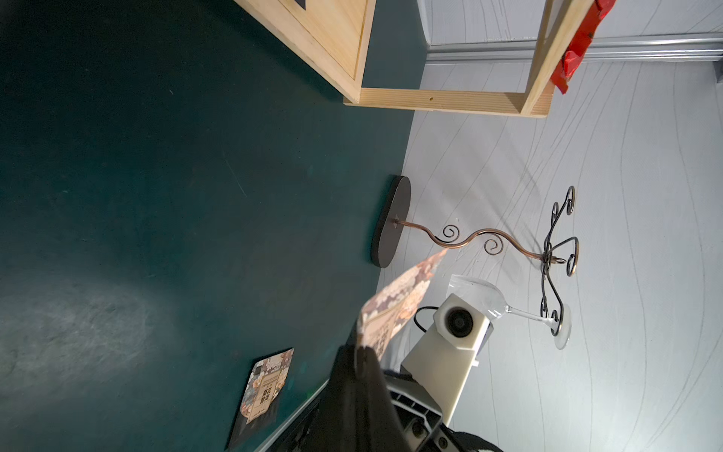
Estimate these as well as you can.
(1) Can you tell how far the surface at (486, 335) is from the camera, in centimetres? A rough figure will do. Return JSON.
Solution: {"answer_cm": 21}
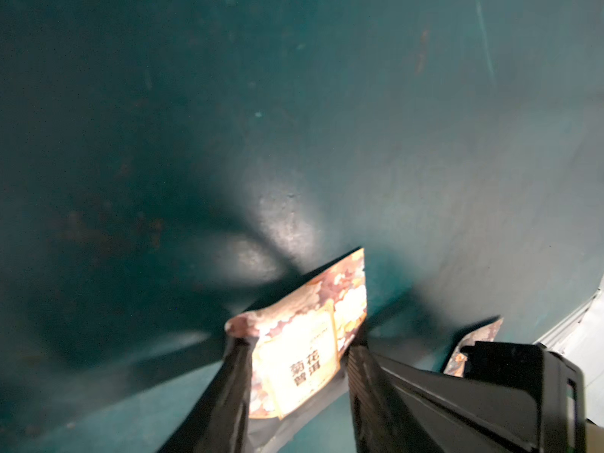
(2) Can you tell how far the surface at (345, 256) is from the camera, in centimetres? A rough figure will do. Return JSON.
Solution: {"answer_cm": 11}
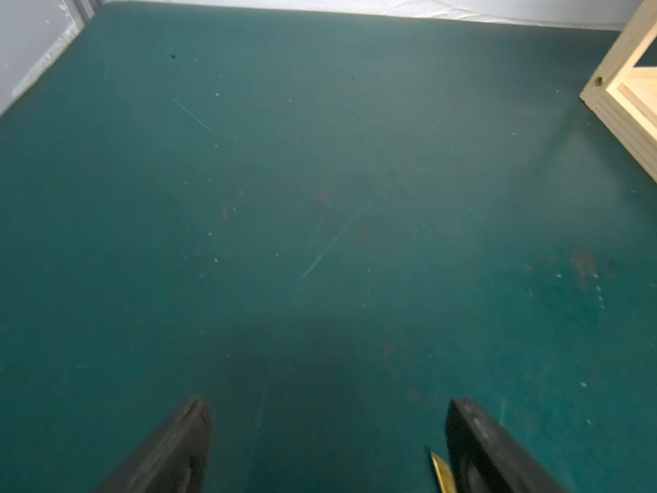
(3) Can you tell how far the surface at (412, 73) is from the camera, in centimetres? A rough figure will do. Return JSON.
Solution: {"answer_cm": 29}
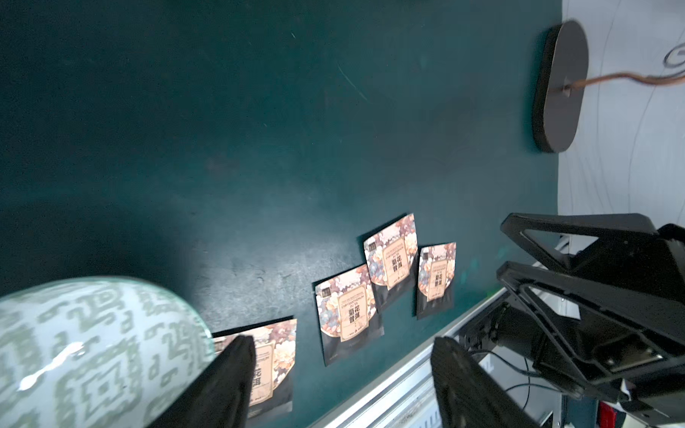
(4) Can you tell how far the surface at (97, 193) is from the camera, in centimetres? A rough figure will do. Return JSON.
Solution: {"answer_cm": 16}
